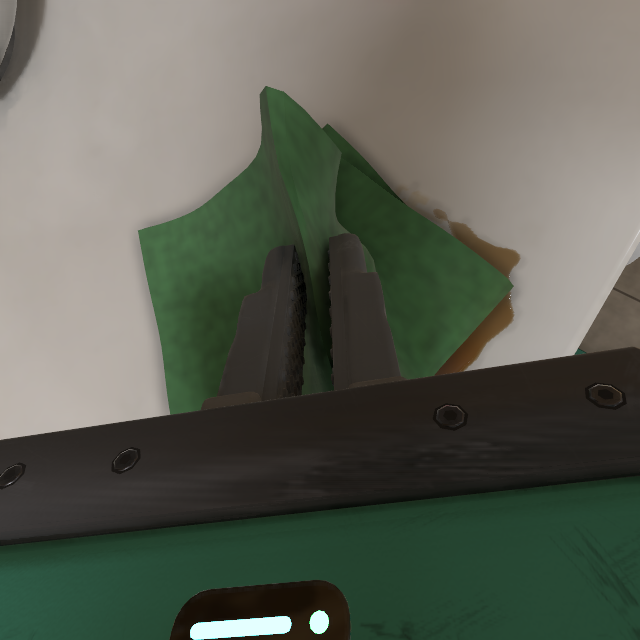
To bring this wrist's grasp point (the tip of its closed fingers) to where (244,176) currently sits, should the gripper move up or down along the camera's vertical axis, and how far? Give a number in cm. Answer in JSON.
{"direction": "up", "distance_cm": 4.1}

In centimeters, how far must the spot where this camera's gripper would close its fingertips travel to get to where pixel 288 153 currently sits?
4.0

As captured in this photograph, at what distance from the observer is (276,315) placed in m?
0.11

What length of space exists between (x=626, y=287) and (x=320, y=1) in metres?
1.03

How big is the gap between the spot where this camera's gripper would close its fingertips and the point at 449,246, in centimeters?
6.8

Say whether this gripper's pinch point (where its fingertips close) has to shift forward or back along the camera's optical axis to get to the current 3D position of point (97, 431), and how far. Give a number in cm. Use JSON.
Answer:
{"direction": "back", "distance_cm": 7.9}

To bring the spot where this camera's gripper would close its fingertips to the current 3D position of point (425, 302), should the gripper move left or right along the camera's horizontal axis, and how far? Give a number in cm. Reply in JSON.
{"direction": "right", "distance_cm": 4.8}

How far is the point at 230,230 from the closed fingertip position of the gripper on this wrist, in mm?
60

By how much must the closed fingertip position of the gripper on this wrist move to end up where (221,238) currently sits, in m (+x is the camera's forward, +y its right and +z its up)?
(0.044, -0.046, 0.018)

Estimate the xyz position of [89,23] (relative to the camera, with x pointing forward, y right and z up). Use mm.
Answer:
(251, -140, 180)

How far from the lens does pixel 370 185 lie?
19.4 centimetres

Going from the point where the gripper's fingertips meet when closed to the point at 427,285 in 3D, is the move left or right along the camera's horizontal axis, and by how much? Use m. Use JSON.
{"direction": "right", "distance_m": 0.049}

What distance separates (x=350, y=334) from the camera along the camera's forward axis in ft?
0.32

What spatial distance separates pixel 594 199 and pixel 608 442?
6.96 inches

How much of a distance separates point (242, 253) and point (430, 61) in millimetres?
138

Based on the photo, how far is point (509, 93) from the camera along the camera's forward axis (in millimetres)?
201

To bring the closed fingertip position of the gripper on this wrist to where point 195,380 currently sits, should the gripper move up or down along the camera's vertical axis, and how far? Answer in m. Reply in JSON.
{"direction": "down", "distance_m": 0.049}

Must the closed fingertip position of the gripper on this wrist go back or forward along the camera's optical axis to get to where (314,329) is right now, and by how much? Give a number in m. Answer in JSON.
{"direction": "back", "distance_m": 0.027}

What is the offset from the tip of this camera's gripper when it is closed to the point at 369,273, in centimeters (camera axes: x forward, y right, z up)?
(-3.3, 1.5, -0.7)

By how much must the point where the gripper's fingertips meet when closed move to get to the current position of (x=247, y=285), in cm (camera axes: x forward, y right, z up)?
(3.8, -3.2, -0.5)
